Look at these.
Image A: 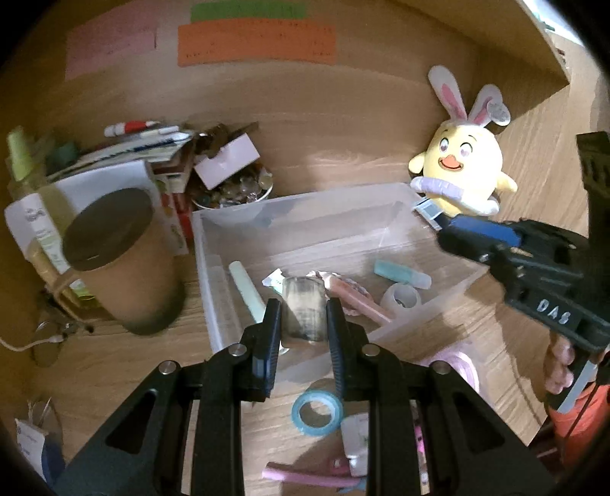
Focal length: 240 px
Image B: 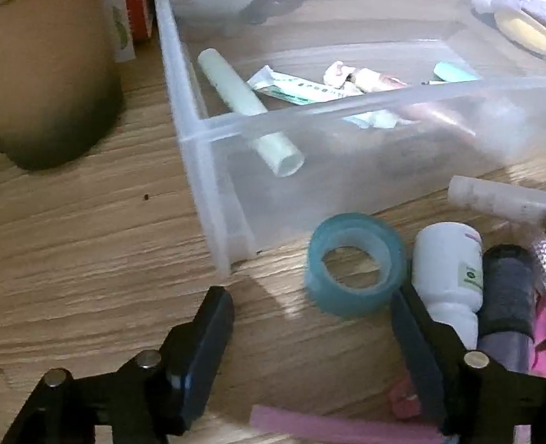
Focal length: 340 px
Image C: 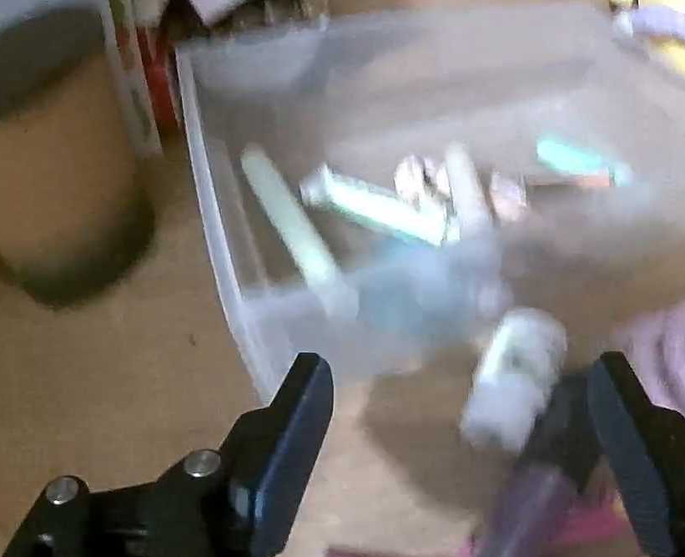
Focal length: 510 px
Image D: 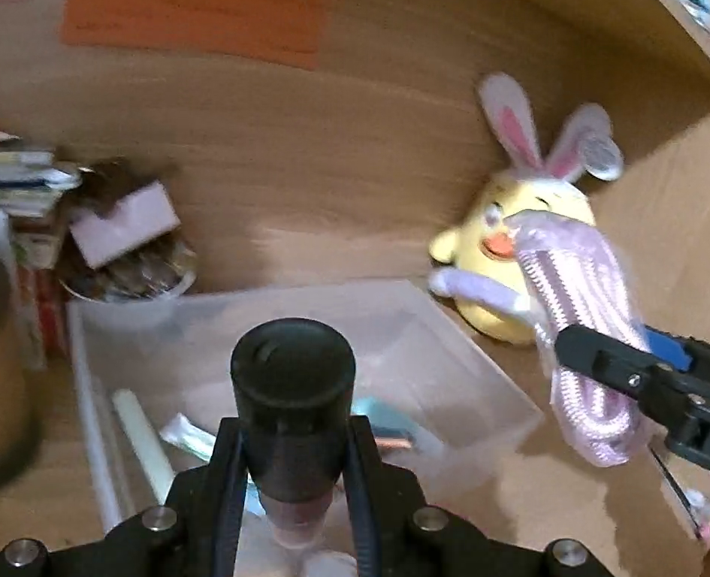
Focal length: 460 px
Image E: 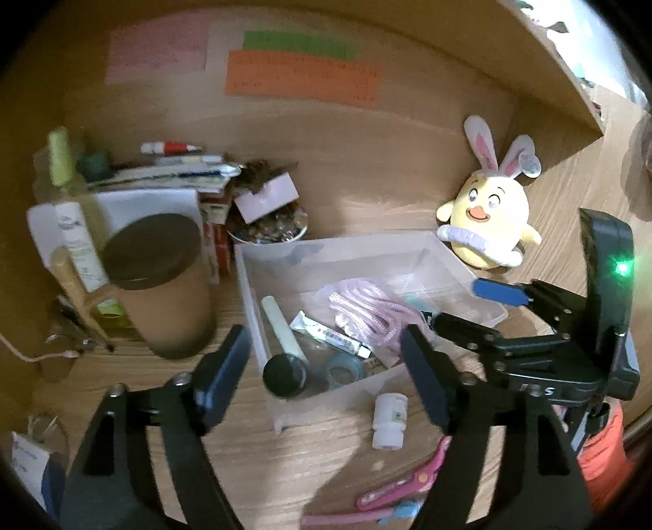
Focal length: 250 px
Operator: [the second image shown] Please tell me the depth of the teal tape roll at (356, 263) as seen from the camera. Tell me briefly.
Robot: That's 0.141 metres.
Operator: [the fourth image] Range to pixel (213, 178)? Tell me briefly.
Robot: About 0.375 metres.
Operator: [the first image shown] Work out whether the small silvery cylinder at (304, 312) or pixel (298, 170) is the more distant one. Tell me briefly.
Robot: Farther: pixel (298, 170)
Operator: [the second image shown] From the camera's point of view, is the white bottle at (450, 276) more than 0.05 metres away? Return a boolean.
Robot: True
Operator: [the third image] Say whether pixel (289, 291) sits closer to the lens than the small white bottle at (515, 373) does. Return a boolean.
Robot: True
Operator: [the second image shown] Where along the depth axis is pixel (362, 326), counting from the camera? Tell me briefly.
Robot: Maybe 0.126 metres.
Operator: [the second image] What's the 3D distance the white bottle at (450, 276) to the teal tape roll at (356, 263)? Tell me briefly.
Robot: Just about 0.043 metres.
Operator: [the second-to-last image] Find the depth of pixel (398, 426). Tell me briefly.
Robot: About 0.316 metres from the camera.
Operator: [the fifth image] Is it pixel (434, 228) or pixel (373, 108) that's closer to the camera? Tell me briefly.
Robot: Pixel (373, 108) is nearer.
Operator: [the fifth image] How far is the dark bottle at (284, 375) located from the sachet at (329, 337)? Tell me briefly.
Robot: Roughly 0.123 metres in a straight line.
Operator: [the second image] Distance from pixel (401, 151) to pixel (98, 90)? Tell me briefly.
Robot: Around 0.155 metres, point to point.
